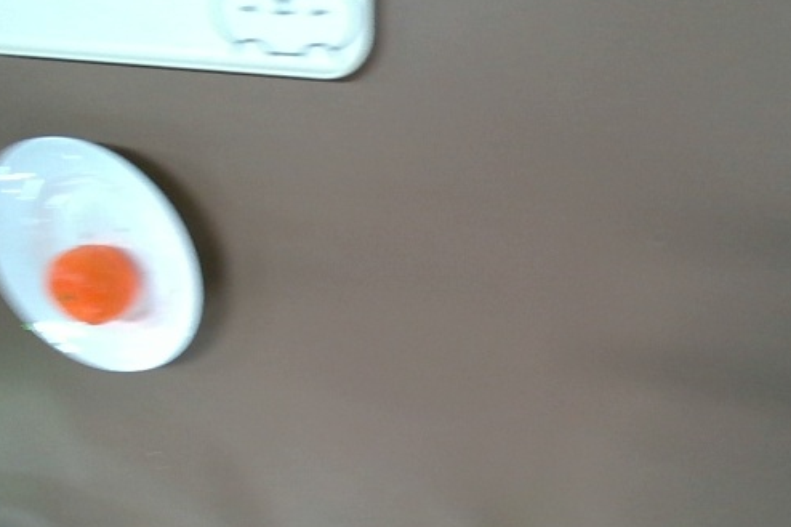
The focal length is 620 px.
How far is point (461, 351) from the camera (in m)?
0.547
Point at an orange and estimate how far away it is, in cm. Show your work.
Position in the image: (95, 281)
Endpoints: (65, 252), (124, 311)
Span in the image = sqrt((124 - 65)^2 + (311 - 252)^2) = 83 px
Real span: about 7.1 cm
Distance = focal length * real span / span in the image = 620 * 7.1 / 83 = 53.0 cm
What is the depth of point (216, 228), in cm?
55.6
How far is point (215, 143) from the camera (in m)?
0.521
